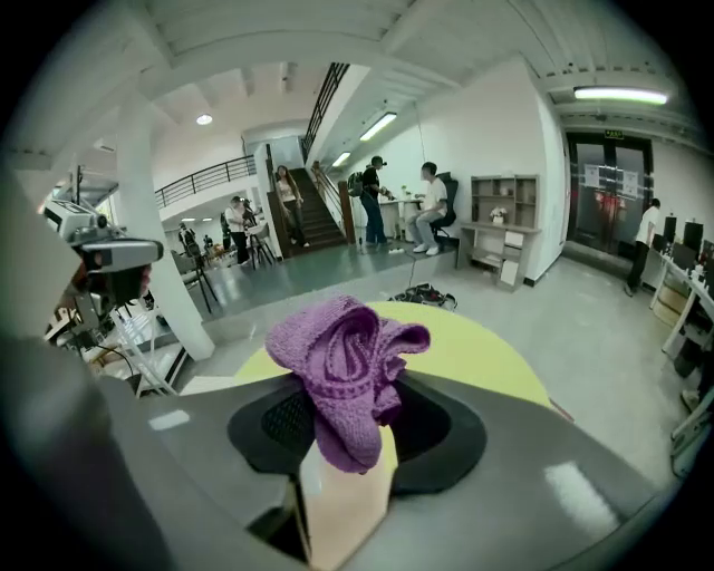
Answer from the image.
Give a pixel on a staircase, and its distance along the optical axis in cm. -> [317, 222], 382 centimeters
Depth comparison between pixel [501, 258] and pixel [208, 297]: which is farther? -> pixel [208, 297]
